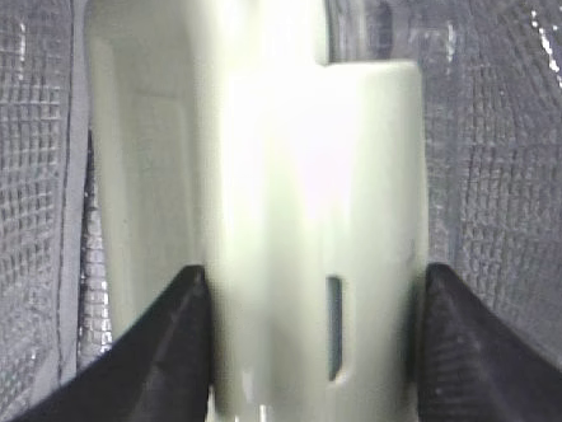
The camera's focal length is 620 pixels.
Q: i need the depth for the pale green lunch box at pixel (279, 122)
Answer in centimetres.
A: ~9.9 centimetres.
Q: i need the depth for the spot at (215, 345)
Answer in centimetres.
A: ~11.0 centimetres.
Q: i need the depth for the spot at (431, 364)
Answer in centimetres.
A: ~10.1 centimetres.
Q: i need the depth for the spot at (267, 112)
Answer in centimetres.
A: ~9.9 centimetres.
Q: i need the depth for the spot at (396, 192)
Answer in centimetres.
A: ~10.5 centimetres.
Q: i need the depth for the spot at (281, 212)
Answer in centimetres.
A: ~10.0 centimetres.
